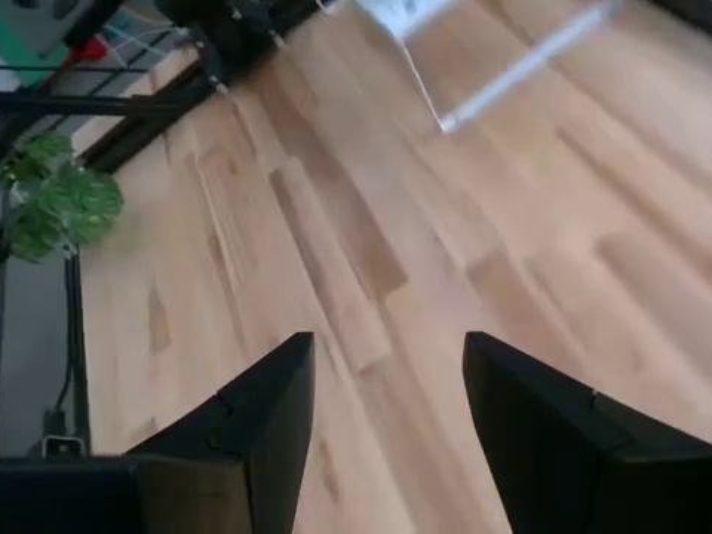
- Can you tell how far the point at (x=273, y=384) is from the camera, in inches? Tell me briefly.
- The point at (x=273, y=384) sits about 3 in away.
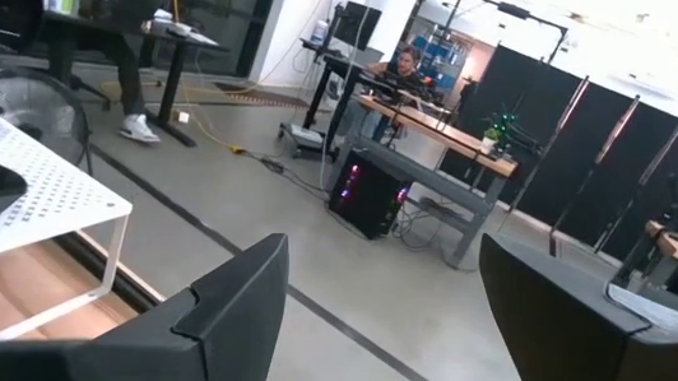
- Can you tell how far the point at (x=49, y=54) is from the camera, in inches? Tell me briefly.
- The point at (x=49, y=54) sits about 101 in away.
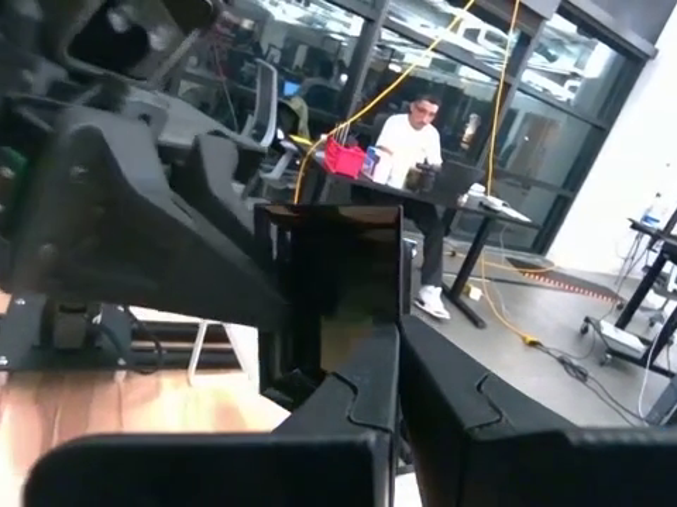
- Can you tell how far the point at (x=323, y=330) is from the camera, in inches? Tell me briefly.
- The point at (x=323, y=330) sits about 6 in away.
